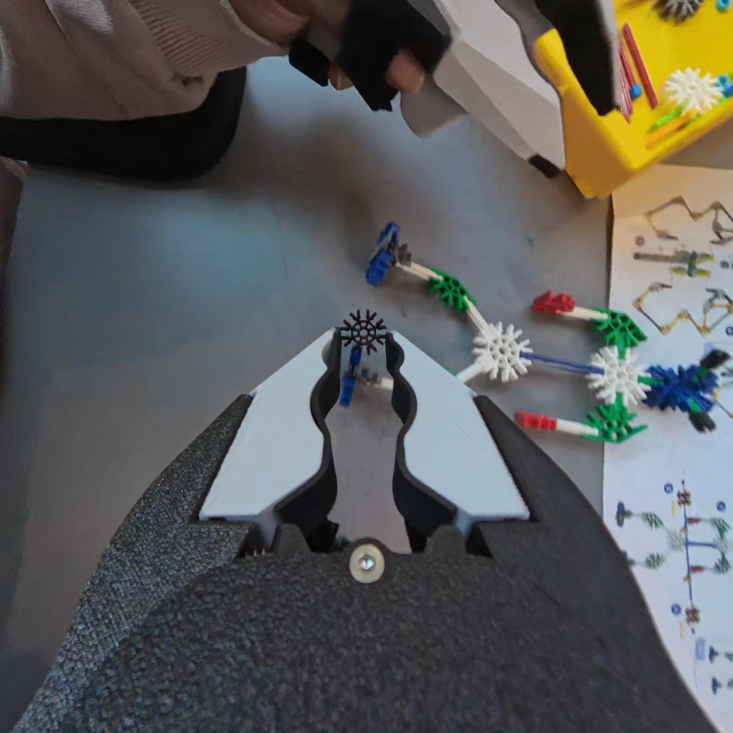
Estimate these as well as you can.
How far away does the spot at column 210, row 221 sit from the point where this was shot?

8.3 inches

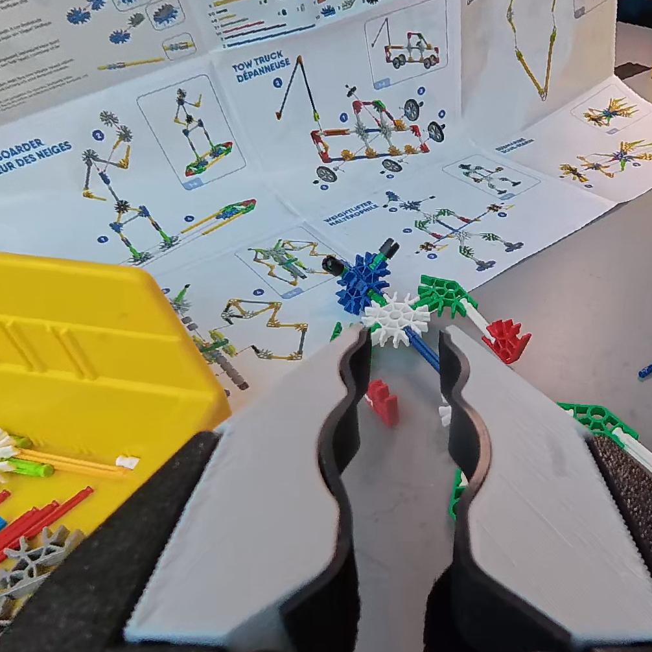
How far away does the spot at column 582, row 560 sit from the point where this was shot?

2.5 inches

